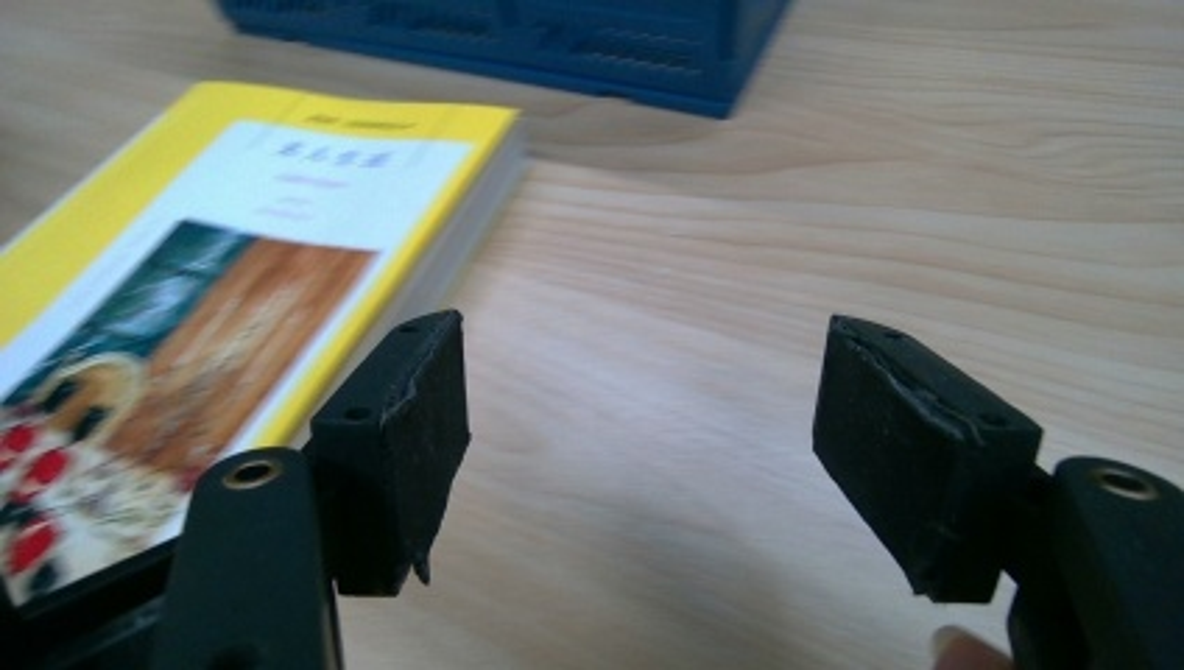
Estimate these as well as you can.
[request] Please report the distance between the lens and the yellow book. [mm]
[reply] 167 millimeters.
